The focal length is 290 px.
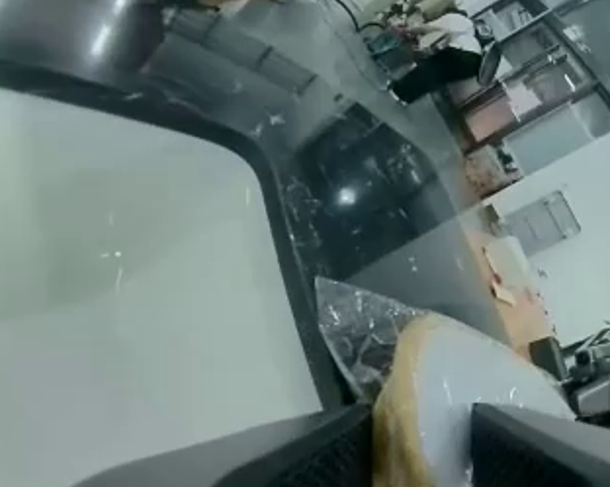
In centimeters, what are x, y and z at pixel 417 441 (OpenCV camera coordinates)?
(3.4, 7.0, 8.5)

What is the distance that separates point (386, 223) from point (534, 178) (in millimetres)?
4081

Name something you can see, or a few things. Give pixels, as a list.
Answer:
- clear plastic bag (345, 321)
- slipper (425, 419)
- white sink (49, 272)

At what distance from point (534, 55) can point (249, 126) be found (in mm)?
5422

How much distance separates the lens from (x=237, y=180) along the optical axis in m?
0.152

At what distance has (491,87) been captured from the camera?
3.746 m

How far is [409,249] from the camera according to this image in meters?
0.219

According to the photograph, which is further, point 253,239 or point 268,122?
point 268,122

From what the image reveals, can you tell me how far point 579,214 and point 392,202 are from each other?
395.4 centimetres

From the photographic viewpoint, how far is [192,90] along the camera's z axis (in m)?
0.144

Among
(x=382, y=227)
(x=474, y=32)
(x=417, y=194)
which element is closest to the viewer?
(x=382, y=227)

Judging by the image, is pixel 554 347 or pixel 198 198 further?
pixel 554 347

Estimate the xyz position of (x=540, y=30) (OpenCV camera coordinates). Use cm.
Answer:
(337.0, -361.1, 312.6)

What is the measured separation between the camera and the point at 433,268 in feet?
0.761

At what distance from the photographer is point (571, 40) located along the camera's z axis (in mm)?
2767

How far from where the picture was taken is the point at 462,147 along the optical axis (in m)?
3.989

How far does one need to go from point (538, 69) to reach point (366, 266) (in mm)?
5253

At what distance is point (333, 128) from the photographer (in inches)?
8.81
